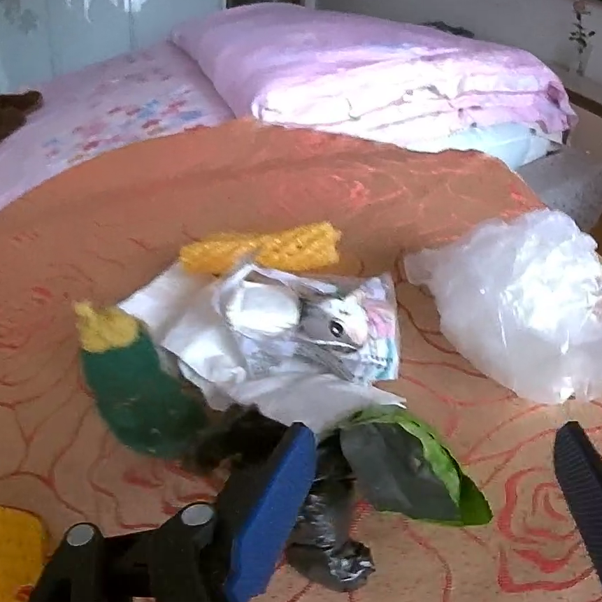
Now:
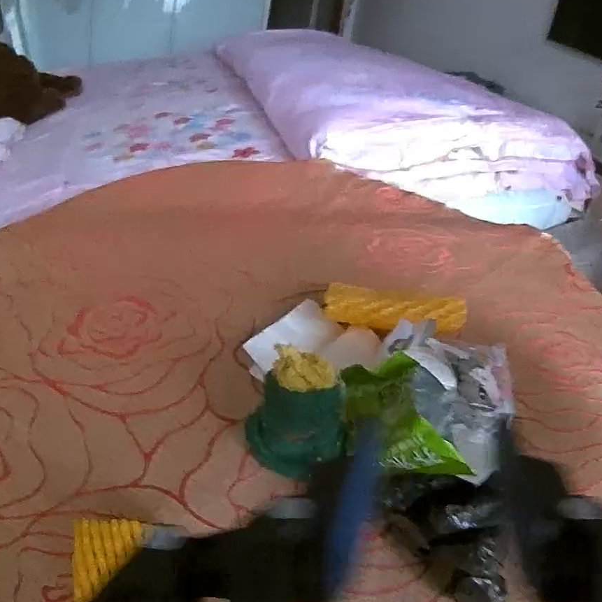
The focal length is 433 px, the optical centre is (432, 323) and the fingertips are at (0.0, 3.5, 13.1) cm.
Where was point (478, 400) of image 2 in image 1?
[330, 338]
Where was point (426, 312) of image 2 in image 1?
[283, 245]
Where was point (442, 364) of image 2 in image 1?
[288, 299]
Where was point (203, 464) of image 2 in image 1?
[70, 445]
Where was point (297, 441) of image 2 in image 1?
[124, 409]
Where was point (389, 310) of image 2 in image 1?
[243, 250]
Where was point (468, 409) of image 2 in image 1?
[321, 350]
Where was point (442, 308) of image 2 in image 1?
[301, 238]
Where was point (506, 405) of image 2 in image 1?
[382, 345]
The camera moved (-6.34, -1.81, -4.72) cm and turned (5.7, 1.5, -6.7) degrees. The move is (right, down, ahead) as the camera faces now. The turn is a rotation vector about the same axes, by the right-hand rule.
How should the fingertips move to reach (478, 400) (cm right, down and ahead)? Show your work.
In image 1: (330, 338)
Lens distortion: small
Corrected for the turn = (330, 338) rotated by (-5.7, -1.5, 6.7) degrees = (314, 369)
Parallax in x = 314 − 478 = -164 px
Pixels from centre = 314 − 432 = -118 px
Depth = (focal length × move right − pixels from centre × move ahead) / parallax = (433 × (-6.34) − (-118) × (-4.72)) / (-164) = (-2745.22 − 556.96) / (-164) = -3302.18 / (-164) = 20.1 cm
Right of the camera = (x − centre x) × depth / focal length = (478 − 432) × 20.1 / 433 = 2.1 cm
Down from the camera = (y − centre y) × depth / focal length = (400 − 323) × 20.1 / 433 = 3.6 cm
From the fingertips = (right, down, depth) − fingertips = (2.1, 3.6, 20.1) − (0.0, 3.5, 13.1) = (2.1, 0.1, 7.0) cm
Would the fingertips close on that exact spot? no
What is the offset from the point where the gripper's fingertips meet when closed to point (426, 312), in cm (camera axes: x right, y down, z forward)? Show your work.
In image 1: (283, 245)
Lens distortion: small
Corrected for the turn = (283, 245) rotated by (-5.7, -1.5, 6.7) degrees = (280, 271)
Parallax in x = 280 − 426 = -146 px
Pixels from centre = 280 − 432 = -152 px
Depth = (focal length × move right − pixels from centre × move ahead) / parallax = (433 × (-6.34) − (-152) × (-4.72)) / (-146) = (-2745.22 − 717.44) / (-146) = -3462.66 / (-146) = 23.7 cm
Right of the camera = (x − centre x) × depth / focal length = (426 − 432) × 23.7 / 433 = -0.3 cm
Down from the camera = (y − centre y) × depth / focal length = (312 − 323) × 23.7 / 433 = -0.6 cm
From the fingertips = (right, down, depth) − fingertips = (-0.3, -0.6, 23.7) − (0.0, 3.5, 13.1) = (-0.3, -4.1, 10.6) cm
Would the fingertips close on that exact spot? no
